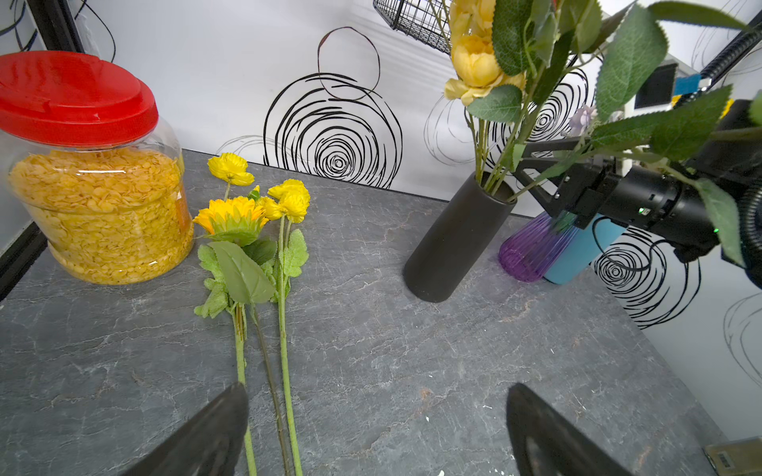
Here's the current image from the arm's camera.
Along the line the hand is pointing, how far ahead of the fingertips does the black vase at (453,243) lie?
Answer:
27.5cm
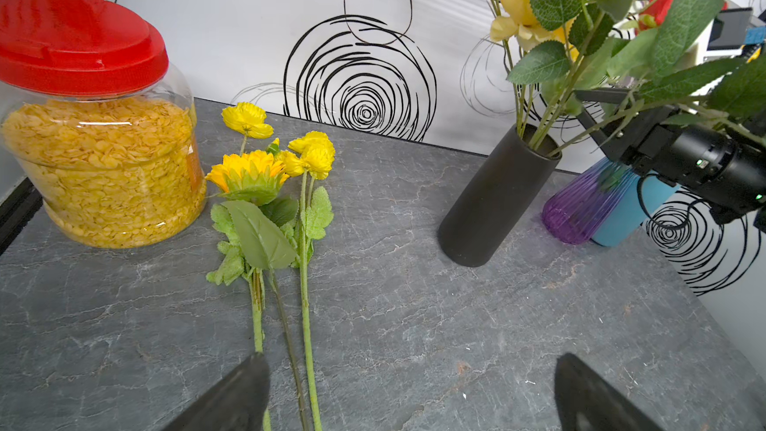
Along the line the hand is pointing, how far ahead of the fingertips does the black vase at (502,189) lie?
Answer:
27.2cm
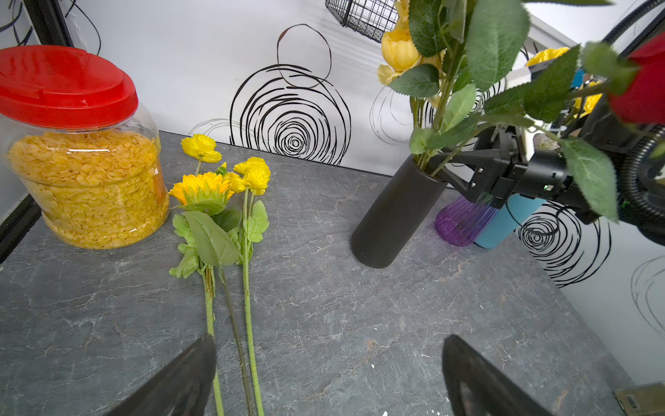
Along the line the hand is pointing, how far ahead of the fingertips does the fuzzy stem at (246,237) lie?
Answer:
26.2cm
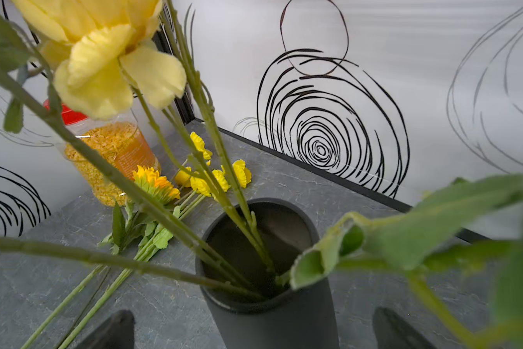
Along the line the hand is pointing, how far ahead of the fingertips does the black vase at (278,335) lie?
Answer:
3.0cm
